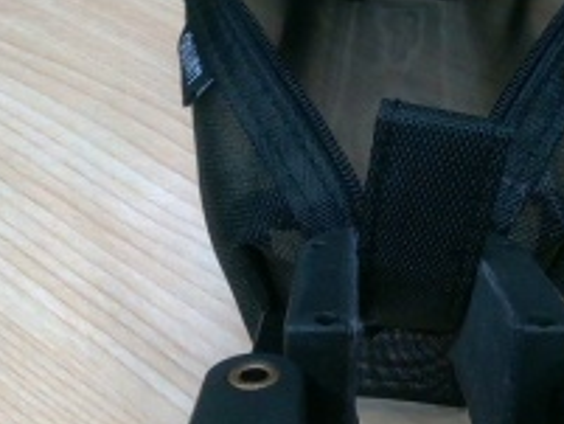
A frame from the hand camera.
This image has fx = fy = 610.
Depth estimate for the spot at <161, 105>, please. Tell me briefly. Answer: Seen from the camera, the spot at <161, 105> lies at a depth of 9.0 inches.
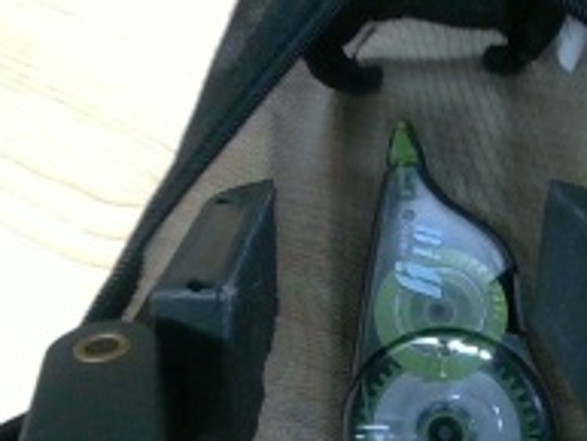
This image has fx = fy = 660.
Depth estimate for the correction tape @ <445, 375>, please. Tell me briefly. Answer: Seen from the camera, the correction tape @ <445, 375> lies at a depth of 5.1 inches.
